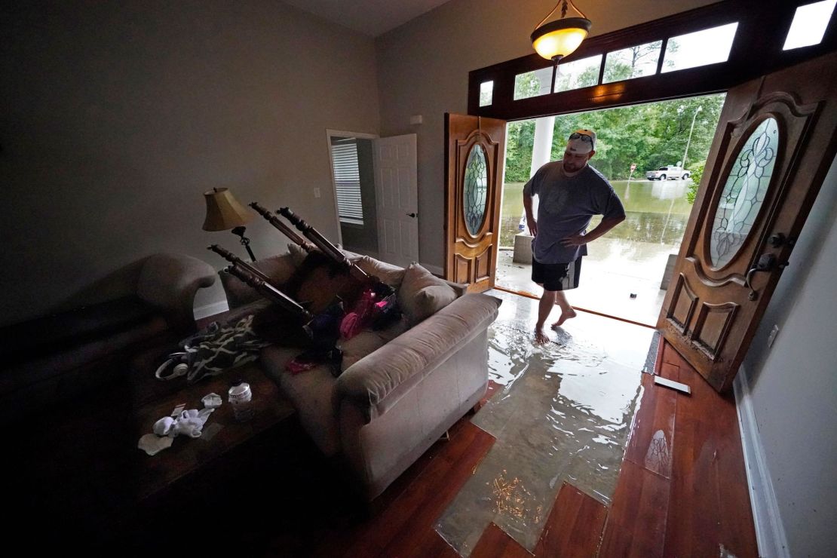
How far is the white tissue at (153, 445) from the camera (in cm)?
101.9
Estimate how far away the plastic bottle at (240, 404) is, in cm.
115.2
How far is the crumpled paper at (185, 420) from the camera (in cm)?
105.9
